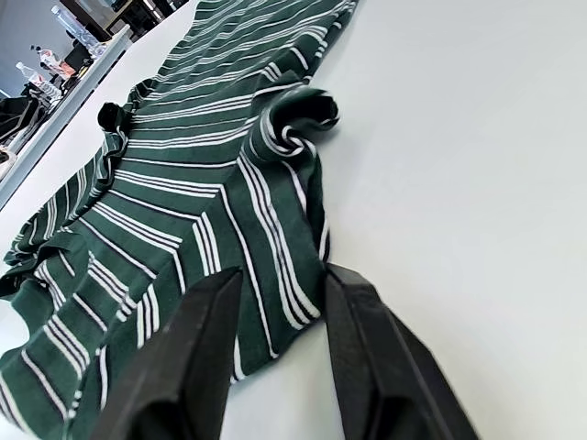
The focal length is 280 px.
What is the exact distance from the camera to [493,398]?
0.076 meters

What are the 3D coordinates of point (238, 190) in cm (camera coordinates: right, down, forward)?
(-2.8, -2.6, 14.5)

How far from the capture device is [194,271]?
14.3cm

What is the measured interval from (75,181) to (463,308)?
440mm

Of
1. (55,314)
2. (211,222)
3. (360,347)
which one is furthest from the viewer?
(55,314)

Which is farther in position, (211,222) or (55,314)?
(55,314)

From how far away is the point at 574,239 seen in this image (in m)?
0.081

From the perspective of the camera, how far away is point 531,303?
80mm

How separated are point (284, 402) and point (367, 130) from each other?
0.424 ft

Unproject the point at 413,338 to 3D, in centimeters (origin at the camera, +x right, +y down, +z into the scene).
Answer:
(2.8, 2.3, 6.4)

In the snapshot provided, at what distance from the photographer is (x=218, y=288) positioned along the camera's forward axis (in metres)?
0.078

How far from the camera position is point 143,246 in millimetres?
190

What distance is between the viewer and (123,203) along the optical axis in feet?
0.846

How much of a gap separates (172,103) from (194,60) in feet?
0.248

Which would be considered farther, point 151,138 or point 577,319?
point 151,138

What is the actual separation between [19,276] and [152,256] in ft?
0.692

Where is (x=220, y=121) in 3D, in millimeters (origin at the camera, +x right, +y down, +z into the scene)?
(-56, -94, 221)

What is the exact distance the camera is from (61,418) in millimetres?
150

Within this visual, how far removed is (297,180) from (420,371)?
0.306 feet

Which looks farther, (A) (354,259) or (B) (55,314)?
(B) (55,314)

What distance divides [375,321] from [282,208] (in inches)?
2.85

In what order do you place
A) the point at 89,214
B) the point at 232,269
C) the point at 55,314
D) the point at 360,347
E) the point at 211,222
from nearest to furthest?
the point at 360,347 < the point at 232,269 < the point at 211,222 < the point at 55,314 < the point at 89,214

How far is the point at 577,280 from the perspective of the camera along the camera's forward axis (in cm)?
7.7
